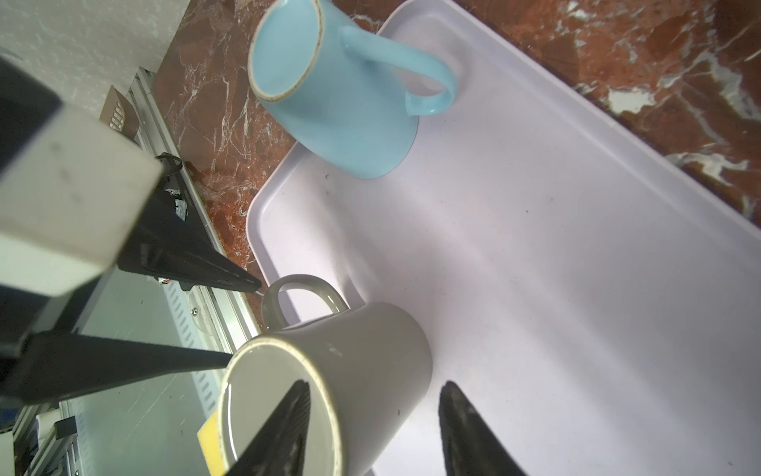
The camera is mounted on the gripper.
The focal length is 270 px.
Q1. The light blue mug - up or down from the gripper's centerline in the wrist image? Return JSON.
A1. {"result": "up"}

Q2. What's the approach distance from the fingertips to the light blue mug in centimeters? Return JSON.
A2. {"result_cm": 10.5}

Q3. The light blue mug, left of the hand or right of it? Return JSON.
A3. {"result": "left"}

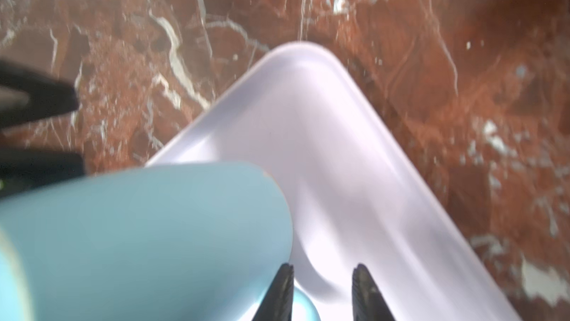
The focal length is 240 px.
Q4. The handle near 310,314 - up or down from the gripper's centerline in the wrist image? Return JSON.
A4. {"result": "down"}

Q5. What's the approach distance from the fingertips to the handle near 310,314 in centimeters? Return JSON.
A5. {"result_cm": 1.7}

